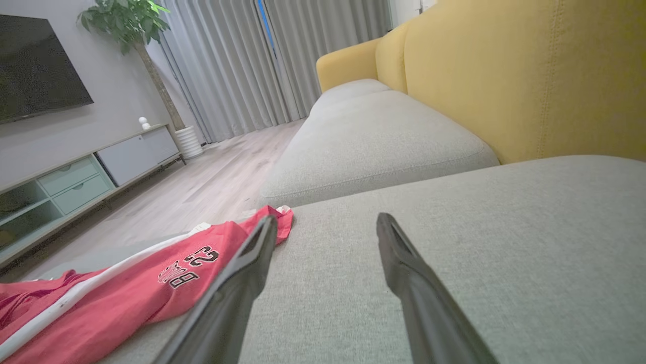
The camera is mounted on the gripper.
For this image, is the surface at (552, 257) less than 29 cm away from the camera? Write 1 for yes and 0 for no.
1
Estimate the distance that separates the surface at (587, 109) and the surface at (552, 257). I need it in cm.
Looks like 37.0 cm.
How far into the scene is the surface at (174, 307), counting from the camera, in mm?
243 mm or so.
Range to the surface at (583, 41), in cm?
34.7 cm.
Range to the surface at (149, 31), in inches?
97.9 in, roughly.
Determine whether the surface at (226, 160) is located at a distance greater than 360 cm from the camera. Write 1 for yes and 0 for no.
0
